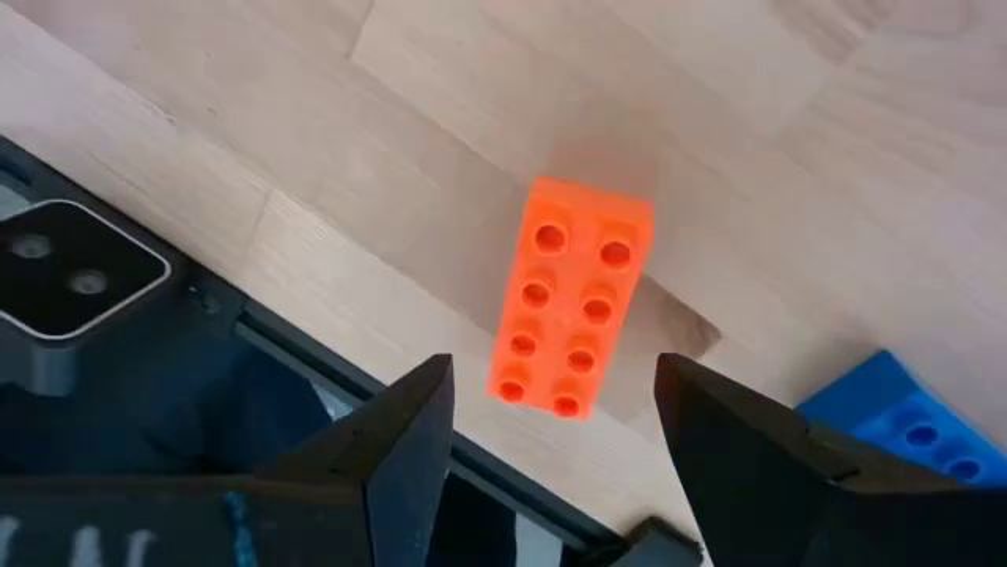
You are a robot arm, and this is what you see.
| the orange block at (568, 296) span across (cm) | 3.2 |
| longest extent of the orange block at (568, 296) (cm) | 6.8 |
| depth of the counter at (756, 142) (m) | 0.129 |
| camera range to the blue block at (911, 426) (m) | 0.136 |
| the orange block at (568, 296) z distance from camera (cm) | 13.8 |
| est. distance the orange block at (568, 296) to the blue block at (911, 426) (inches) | 3.9 |
